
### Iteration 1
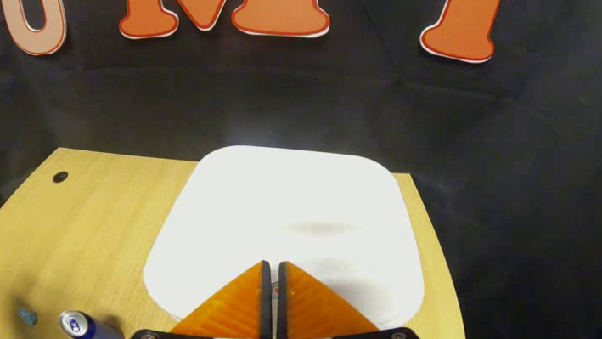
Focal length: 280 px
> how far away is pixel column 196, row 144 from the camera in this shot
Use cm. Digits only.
57.6
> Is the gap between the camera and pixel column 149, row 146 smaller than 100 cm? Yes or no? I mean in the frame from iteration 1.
yes
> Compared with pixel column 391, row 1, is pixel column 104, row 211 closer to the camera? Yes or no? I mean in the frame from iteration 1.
no

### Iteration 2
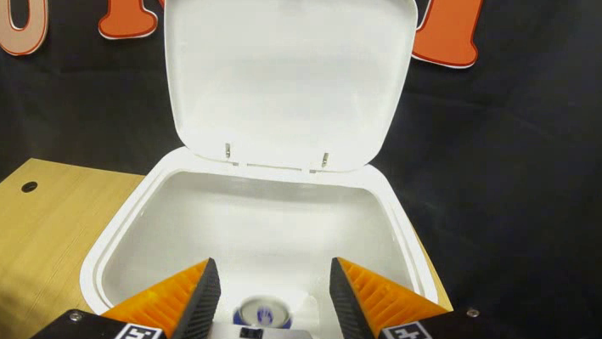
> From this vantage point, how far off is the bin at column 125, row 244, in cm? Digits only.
13.9

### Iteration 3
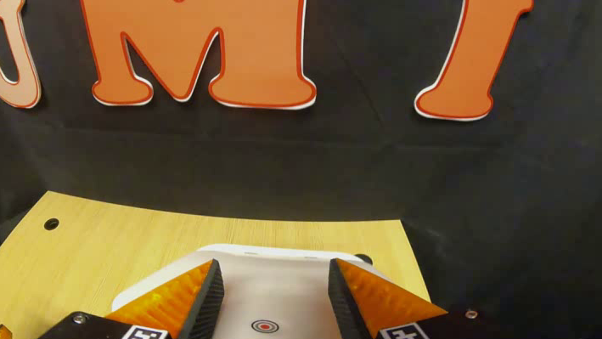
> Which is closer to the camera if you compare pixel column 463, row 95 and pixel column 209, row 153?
pixel column 463, row 95

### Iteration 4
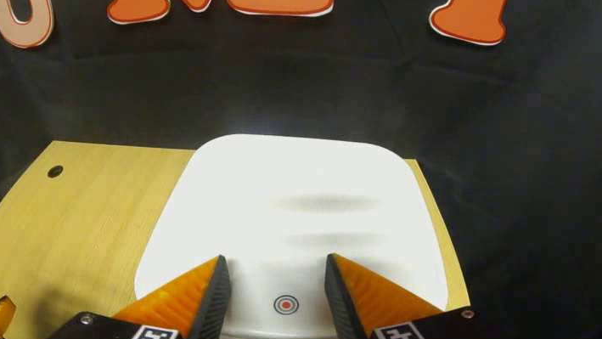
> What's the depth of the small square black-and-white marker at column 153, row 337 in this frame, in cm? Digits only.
6.2
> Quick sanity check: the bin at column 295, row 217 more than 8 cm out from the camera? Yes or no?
yes
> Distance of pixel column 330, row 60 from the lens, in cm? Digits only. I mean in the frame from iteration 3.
30.6
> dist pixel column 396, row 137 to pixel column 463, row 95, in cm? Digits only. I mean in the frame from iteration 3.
13.3
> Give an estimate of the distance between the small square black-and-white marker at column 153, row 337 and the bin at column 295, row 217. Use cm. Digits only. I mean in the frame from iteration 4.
14.3
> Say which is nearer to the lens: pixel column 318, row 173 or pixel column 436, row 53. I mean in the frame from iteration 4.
pixel column 318, row 173
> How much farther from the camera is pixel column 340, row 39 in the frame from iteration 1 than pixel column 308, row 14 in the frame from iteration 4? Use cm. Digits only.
6.2
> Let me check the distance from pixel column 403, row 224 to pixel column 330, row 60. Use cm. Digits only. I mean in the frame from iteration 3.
49.8
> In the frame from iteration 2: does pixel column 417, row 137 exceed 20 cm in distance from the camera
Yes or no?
yes
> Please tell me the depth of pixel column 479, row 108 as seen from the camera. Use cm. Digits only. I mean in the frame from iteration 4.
44.7
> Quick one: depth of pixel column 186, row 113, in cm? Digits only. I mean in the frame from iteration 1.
49.8
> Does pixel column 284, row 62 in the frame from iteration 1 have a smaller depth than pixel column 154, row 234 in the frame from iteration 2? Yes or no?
no
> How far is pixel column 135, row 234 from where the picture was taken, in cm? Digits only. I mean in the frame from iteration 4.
44.8
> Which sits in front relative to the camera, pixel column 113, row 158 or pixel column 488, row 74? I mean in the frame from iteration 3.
pixel column 488, row 74
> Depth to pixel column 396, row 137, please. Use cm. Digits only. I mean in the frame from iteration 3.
40.6
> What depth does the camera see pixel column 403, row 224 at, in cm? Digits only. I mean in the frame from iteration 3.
63.4
